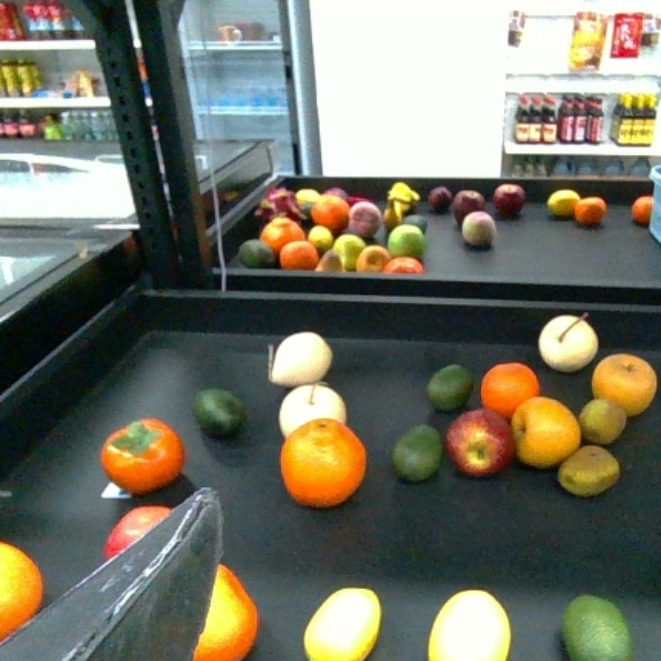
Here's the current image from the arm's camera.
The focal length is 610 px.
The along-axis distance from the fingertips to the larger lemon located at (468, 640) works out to 24.5 cm.
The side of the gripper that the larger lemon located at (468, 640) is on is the right.
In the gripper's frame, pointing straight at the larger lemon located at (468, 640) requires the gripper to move down.
